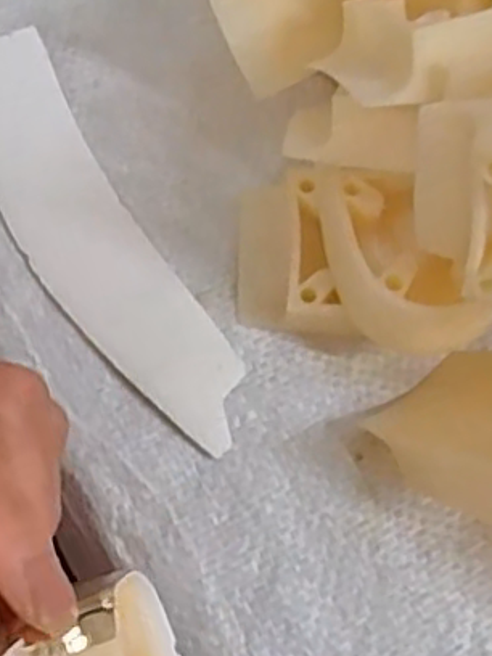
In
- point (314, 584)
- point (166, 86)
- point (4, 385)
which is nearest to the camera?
point (4, 385)

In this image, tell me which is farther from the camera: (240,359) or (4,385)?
(240,359)

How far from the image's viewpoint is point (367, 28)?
24.0 centimetres

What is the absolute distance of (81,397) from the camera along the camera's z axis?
10.27 inches

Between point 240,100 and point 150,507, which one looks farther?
point 240,100

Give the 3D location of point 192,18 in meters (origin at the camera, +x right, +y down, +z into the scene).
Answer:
(-0.018, -0.103, 0.294)

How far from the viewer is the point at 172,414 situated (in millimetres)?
258

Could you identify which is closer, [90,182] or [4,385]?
[4,385]

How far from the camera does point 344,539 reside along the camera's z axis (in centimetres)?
25.8

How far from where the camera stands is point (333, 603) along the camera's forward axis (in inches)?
9.99

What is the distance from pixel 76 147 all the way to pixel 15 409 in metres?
0.119

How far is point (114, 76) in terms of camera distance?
0.288 m

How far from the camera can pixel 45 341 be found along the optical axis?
0.868 ft

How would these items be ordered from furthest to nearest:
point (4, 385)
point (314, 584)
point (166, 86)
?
1. point (166, 86)
2. point (314, 584)
3. point (4, 385)

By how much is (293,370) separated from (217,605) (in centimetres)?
7.0

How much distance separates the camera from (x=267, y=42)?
0.259m

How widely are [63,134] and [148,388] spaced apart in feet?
0.280

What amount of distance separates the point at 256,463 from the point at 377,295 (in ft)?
0.203

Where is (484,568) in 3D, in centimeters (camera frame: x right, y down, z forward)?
(6.6, 6.7, 25.9)

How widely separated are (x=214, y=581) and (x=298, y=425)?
50 mm

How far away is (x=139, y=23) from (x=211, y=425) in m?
0.137

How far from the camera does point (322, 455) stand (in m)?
0.264

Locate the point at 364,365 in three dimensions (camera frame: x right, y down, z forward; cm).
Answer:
(3.5, 1.1, 27.2)
